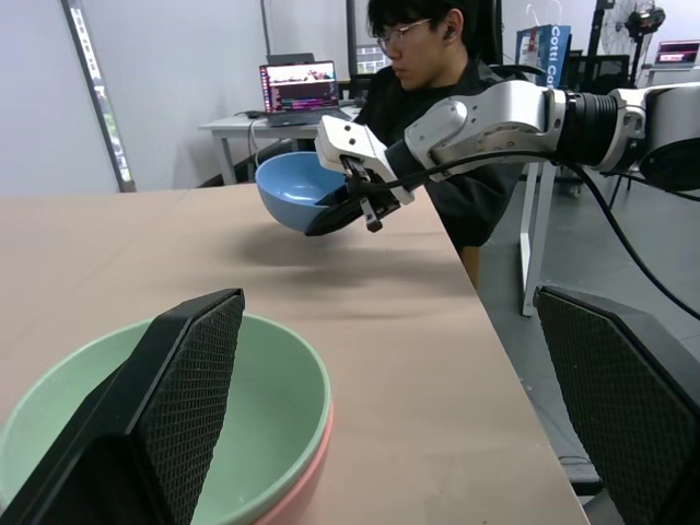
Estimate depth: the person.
88.9 centimetres.
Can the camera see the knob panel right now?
Nope.
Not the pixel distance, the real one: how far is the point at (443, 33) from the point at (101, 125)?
89.2 centimetres.
